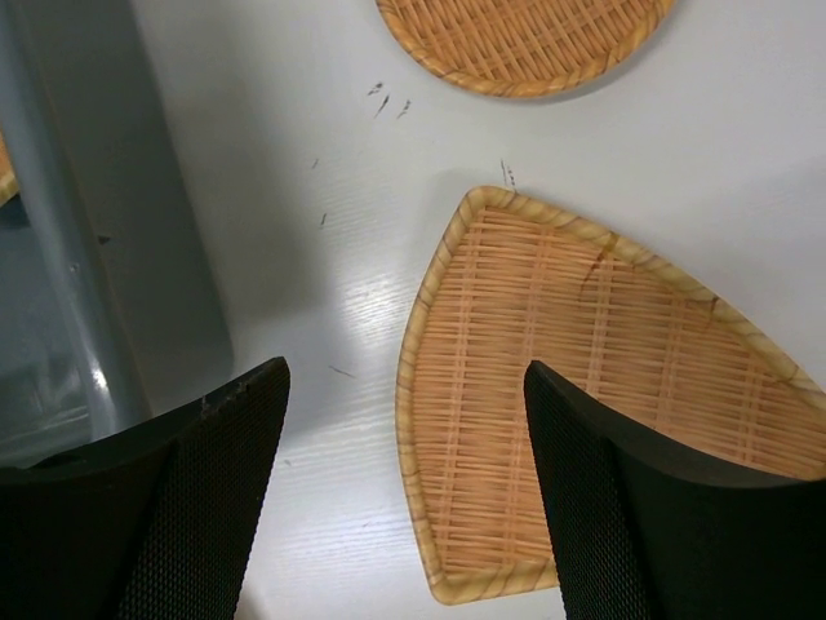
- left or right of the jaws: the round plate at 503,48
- Right.
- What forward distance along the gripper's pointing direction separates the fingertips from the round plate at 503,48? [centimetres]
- 21.4 centimetres.
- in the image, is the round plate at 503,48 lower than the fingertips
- No.
